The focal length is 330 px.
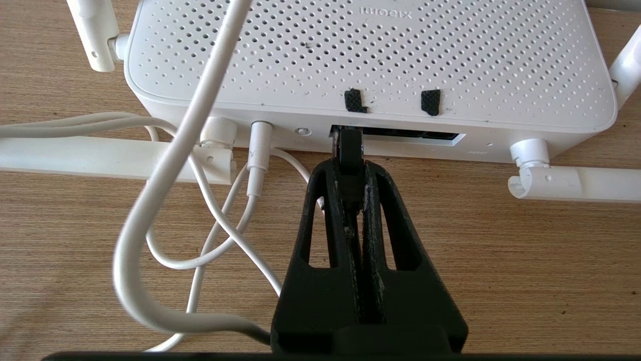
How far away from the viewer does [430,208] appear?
6.03 inches

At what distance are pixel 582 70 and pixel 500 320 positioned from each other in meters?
0.116

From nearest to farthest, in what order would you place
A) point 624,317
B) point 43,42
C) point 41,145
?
point 41,145
point 624,317
point 43,42

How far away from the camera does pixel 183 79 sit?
12.7 centimetres

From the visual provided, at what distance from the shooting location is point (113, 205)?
14.1 centimetres

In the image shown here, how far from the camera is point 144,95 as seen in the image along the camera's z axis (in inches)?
4.88

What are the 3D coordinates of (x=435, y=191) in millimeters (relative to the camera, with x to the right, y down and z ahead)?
(57, 3, 157)

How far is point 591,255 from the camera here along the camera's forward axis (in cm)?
15.0

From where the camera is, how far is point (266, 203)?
148 mm

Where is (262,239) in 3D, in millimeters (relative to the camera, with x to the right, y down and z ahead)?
(-25, 24, 142)

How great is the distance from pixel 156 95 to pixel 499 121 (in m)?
0.138

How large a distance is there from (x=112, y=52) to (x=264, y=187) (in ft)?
0.293

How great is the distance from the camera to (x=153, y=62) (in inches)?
5.05

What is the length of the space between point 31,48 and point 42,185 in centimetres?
7.9

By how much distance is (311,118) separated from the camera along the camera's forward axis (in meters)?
0.131

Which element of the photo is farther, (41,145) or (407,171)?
(407,171)

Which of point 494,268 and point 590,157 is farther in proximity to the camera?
point 590,157
